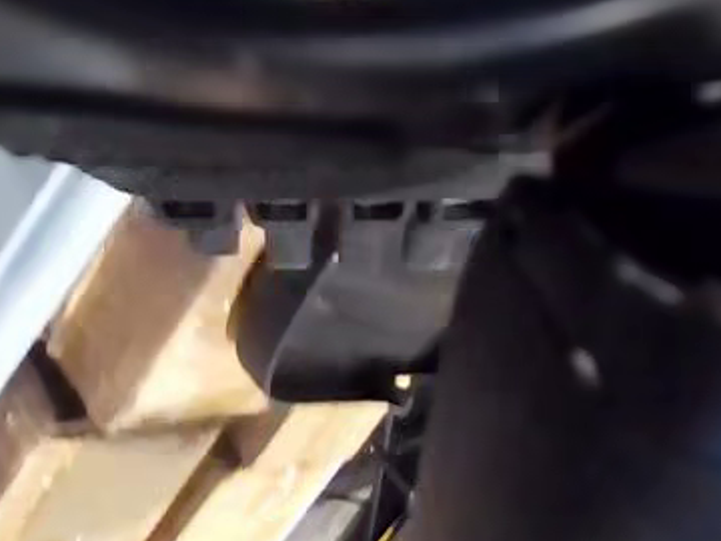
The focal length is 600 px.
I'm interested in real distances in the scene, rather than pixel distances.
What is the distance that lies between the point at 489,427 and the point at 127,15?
0.154ft

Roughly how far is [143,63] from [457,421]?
0.044 m

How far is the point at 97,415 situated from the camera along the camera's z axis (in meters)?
0.311

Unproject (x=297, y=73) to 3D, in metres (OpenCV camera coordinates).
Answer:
(-0.005, -0.016, 0.049)

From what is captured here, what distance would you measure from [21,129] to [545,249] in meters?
0.049

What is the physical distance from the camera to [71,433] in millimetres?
307

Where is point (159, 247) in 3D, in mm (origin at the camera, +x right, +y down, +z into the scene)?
(-101, -11, 291)

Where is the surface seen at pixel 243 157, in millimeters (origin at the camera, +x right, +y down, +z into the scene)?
(-12, -11, 60)

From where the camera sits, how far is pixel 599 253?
1.91 inches

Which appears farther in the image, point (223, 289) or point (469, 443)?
point (223, 289)

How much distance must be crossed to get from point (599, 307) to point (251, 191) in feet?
0.162

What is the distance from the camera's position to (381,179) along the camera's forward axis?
0.070 meters

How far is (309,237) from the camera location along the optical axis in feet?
0.426

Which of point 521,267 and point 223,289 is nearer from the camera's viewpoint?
point 521,267

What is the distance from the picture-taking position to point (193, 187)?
0.078 meters

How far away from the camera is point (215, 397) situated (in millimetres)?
359

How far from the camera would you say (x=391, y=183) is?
2.87 inches

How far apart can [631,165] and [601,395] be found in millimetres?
20

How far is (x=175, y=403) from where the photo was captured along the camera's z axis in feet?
1.114
